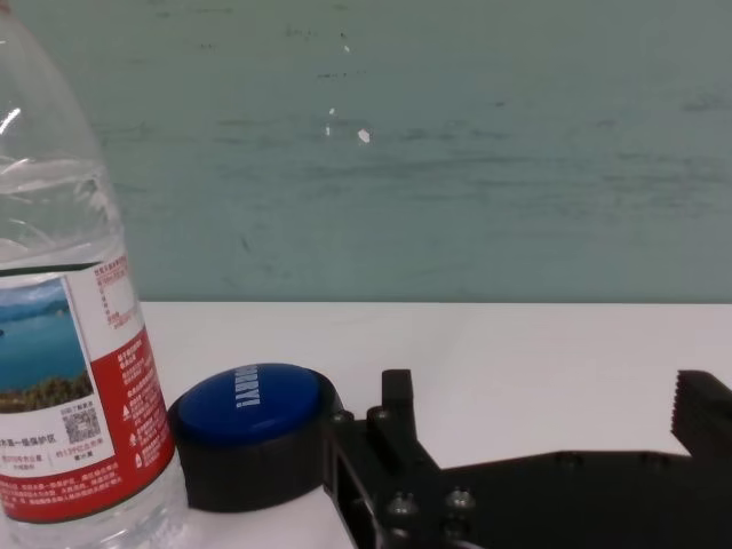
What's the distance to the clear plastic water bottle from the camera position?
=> 234 mm.
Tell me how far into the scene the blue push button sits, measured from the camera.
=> 301 mm.
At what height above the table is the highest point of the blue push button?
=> 41 mm.
